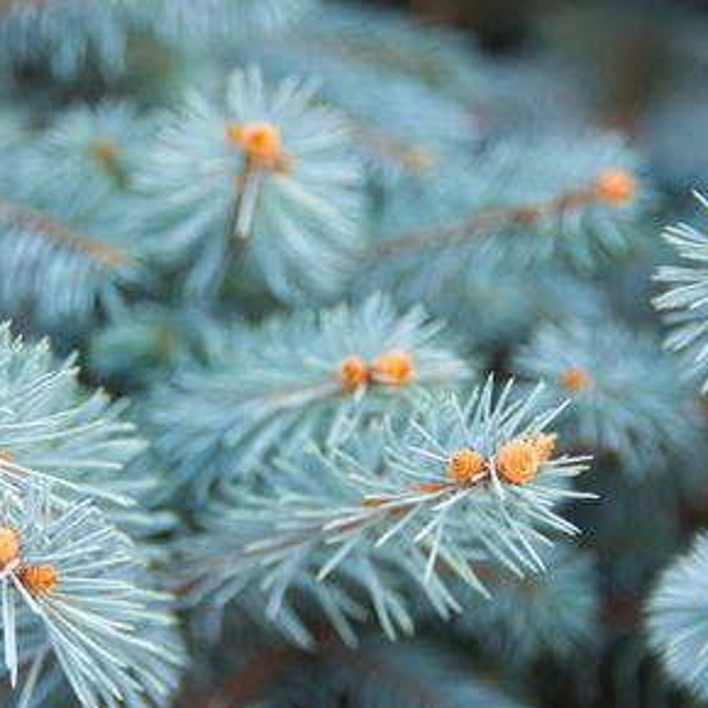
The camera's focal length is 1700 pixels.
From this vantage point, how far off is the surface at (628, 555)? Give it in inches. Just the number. 19.0
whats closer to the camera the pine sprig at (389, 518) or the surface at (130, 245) pine sprig at (389, 518)
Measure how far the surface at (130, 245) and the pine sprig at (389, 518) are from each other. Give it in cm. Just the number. 11.8
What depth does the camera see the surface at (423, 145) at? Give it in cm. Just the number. 51.0
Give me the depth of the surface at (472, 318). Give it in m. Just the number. 0.491
